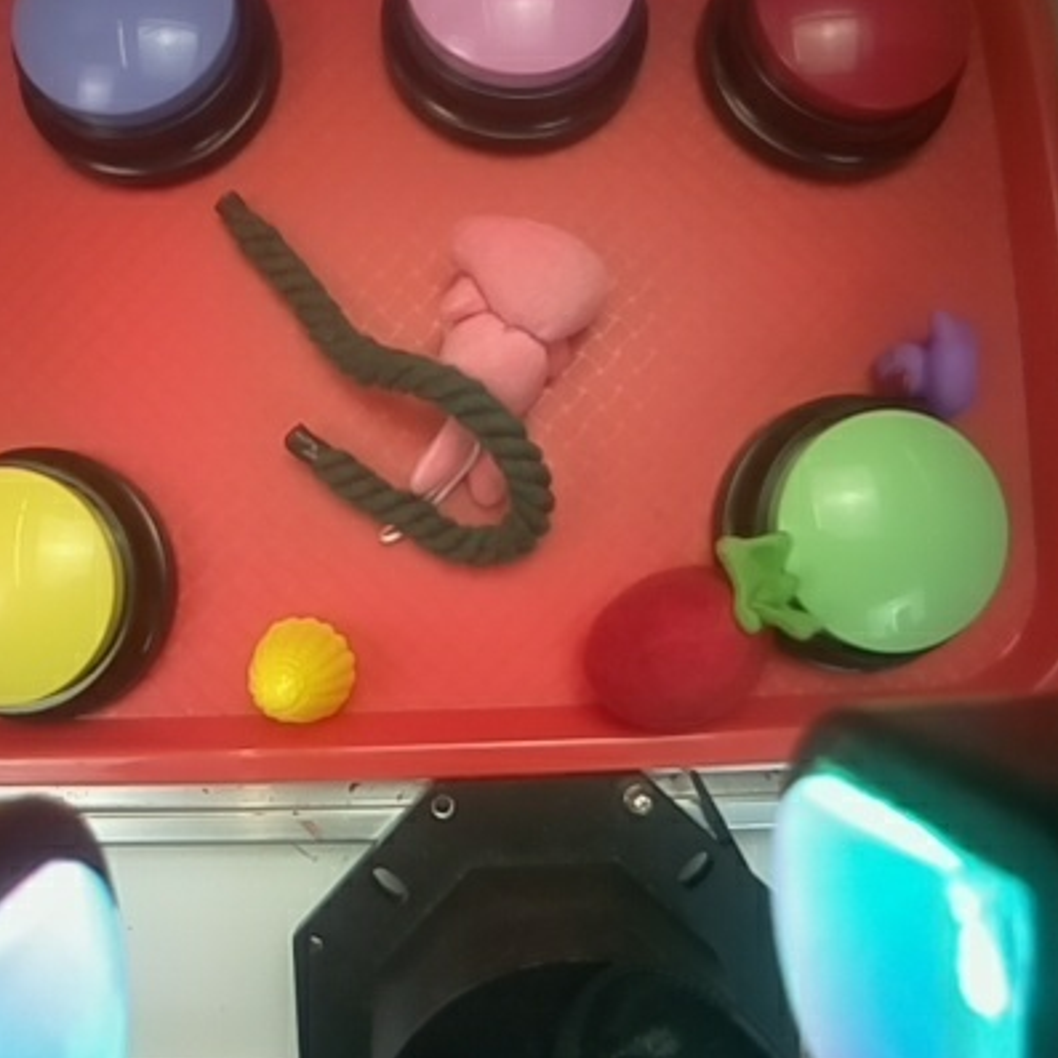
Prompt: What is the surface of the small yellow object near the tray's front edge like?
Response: It is covered in curved ridges.

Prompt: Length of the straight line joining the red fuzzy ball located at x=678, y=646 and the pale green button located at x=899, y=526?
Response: 74 mm

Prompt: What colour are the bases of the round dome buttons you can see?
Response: Black

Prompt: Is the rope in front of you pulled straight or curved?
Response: Curved into a hook shape

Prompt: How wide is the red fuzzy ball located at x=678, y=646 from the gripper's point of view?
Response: 49 mm

